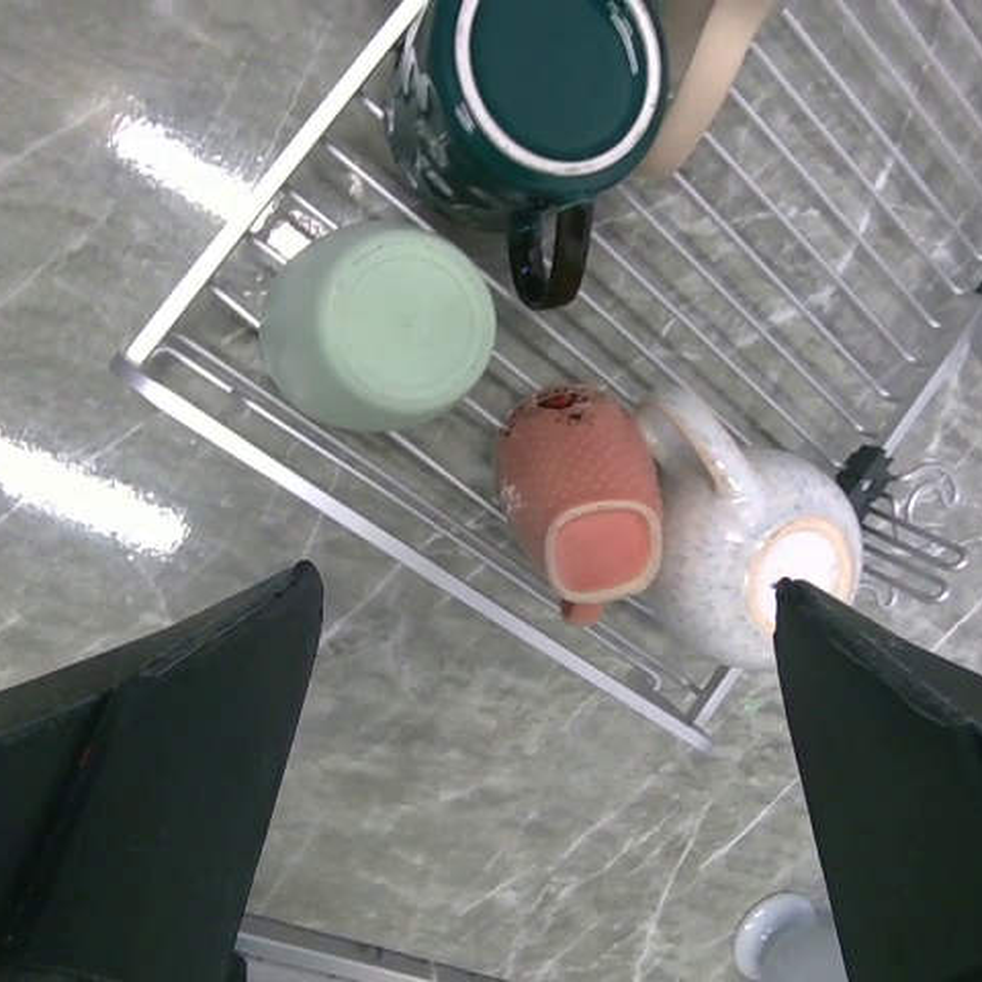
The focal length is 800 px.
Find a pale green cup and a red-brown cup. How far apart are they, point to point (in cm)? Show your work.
Pale green cup: pixel (379, 330), depth ≈ 22.7 cm
Red-brown cup: pixel (582, 502), depth ≈ 28.2 cm
Difference across the image ≈ 7.6 cm
Depth difference = 28.2 − 22.7 = 5.5 cm
Total distance = √(difference across the image² + depth difference²) = √(7.6² + 5.5²) = 9.4 cm
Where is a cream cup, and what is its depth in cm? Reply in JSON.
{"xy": [755, 541], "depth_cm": 31.5}
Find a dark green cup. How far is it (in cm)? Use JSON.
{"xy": [543, 93], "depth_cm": 25.4}
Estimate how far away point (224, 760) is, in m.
0.110
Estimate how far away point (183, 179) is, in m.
0.333
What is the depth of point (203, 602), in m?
0.370
